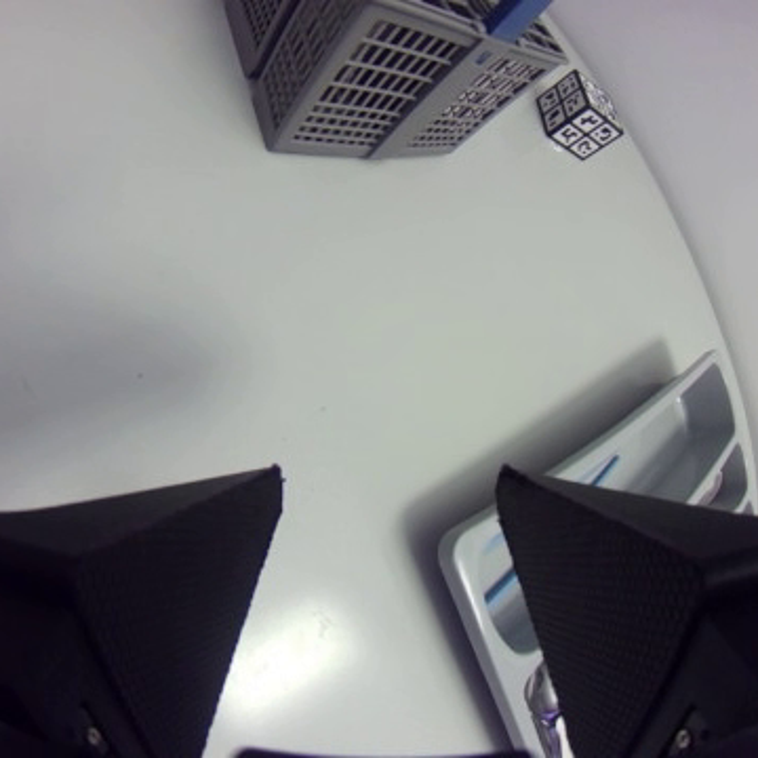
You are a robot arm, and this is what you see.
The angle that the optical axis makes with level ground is 56°.
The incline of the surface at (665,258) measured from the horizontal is 0°.
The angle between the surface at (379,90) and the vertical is 3°.
